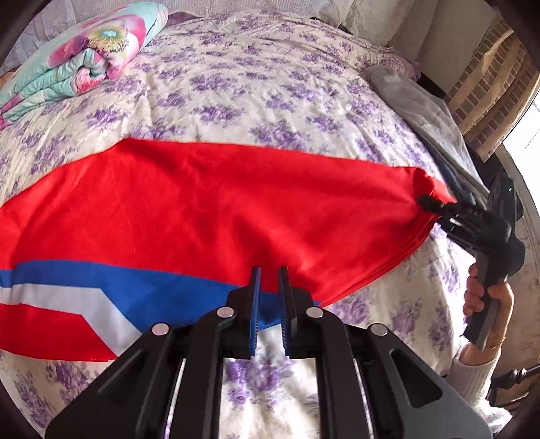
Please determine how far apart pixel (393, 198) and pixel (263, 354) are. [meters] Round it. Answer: Around 0.22 m, point to point.
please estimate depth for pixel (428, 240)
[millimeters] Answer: It's roughly 240 mm from the lens.
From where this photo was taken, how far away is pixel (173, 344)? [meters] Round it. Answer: Around 0.06 m.
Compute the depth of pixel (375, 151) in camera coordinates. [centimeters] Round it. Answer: I'd estimate 30 cm.
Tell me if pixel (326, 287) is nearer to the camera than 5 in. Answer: no
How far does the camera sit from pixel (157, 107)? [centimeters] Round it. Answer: Somewhere near 22 cm.
